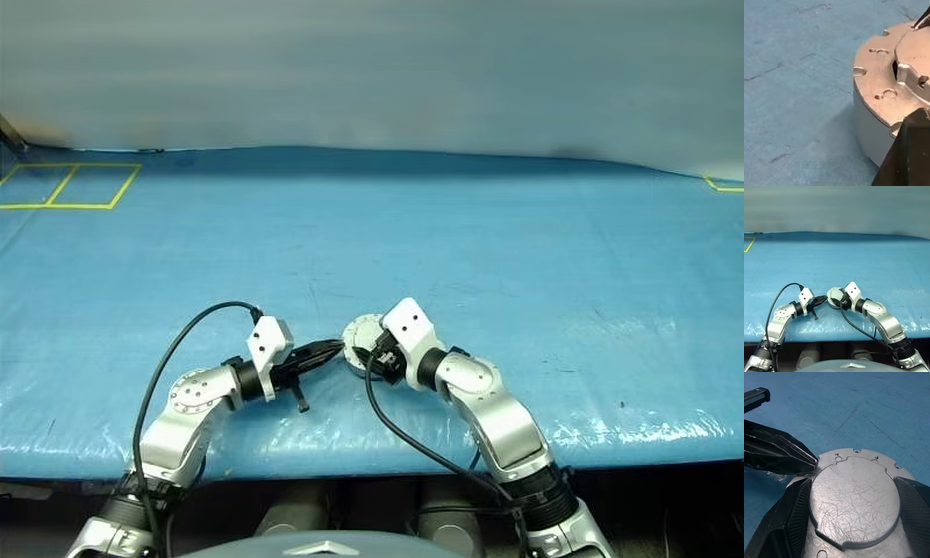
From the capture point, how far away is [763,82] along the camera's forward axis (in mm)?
185

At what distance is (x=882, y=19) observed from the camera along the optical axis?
0.238 m

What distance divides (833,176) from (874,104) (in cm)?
3.9

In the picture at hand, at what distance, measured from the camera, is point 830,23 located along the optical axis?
0.236 meters

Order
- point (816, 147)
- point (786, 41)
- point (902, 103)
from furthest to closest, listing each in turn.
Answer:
point (786, 41), point (816, 147), point (902, 103)

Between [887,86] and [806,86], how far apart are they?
0.224 ft

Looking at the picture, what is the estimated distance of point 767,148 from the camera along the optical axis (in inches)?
5.81

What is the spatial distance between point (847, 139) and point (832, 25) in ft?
0.355

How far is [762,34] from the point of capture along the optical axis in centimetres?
22.4

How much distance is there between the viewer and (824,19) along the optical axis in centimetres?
23.9

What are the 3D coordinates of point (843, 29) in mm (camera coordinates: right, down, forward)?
(5, -44, 229)

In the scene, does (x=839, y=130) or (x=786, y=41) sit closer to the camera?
(x=839, y=130)

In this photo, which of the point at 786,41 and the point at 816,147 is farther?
the point at 786,41

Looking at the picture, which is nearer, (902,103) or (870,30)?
(902,103)

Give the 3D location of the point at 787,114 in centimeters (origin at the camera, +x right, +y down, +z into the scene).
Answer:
(-2.3, 1.1, 16.4)

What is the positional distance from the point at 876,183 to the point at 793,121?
3.72 inches

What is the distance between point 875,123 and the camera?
0.114 metres

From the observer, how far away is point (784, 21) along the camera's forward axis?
0.238m

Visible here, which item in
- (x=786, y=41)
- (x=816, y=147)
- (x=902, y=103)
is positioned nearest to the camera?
(x=902, y=103)

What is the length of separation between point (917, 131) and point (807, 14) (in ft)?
0.616

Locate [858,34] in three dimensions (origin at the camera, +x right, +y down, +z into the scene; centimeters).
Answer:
(1.5, -4.0, 22.3)

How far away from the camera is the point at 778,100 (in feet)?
0.566

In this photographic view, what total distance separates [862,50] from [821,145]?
0.152 ft
